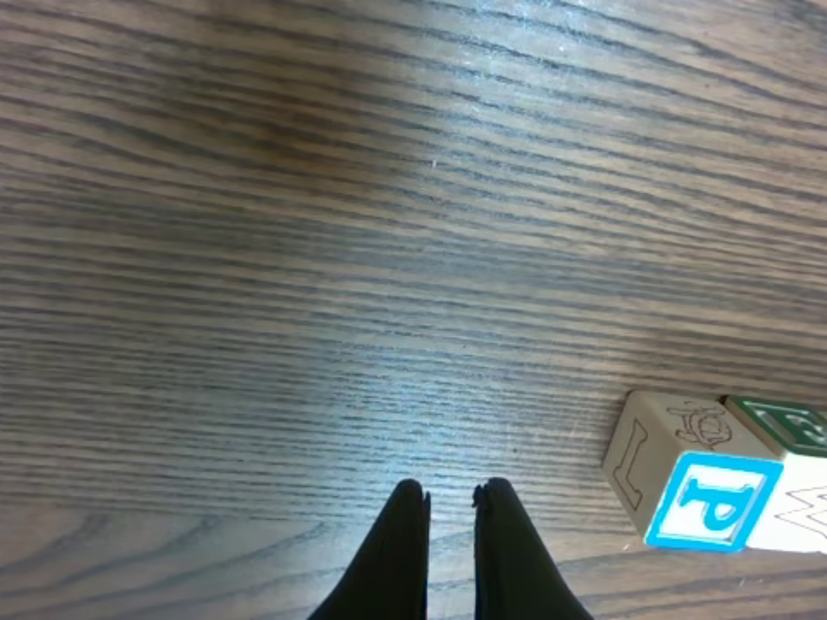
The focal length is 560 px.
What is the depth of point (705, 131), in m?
0.14
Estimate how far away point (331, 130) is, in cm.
12.6
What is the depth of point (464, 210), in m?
0.14
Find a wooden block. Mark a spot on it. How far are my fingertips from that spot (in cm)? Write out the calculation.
Where the fingertips would meet: at (440, 509), depth ≈ 9.5 cm
Wooden block: at (690, 467), depth ≈ 13.6 cm
Ahead = object depth - fingertip depth = 13.6 - 9.5 = 4.1 cm
Right of the fingertips ≈ 6.0 cm
Down from the fingertips ≈ 0.4 cm
Total distance = √(ahead² + right² + down²) = √(4.1² + 6.0² + 0.4²) = 7.3 cm
